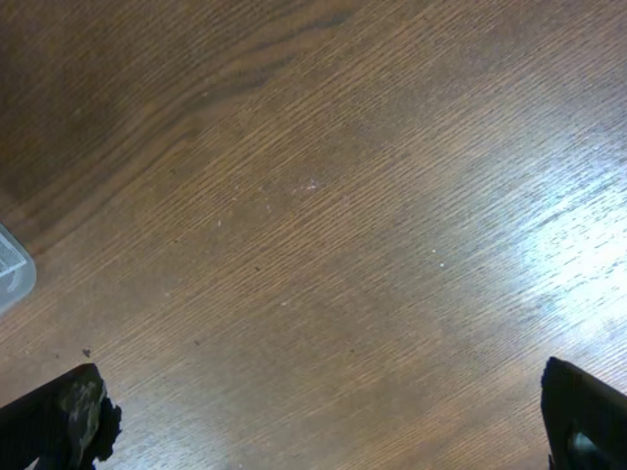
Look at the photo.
Input: which one closer to camera, the spot at 237,440 or the spot at 291,170?
Output: the spot at 291,170
Input: Depth comparison between the spot at 80,98 and the spot at 342,358: which is farther?
Output: the spot at 342,358
Input: Along the viewing direction, how far away is the spot at 344,197?
Output: roughly 23.7 cm
Input: Estimate the real-world distance between the spot at 80,98 and the spot at 344,197.
Output: roughly 15.1 cm
Input: Compute the depth of the spot at 410,344 in camera coordinates.
Output: roughly 26.2 cm
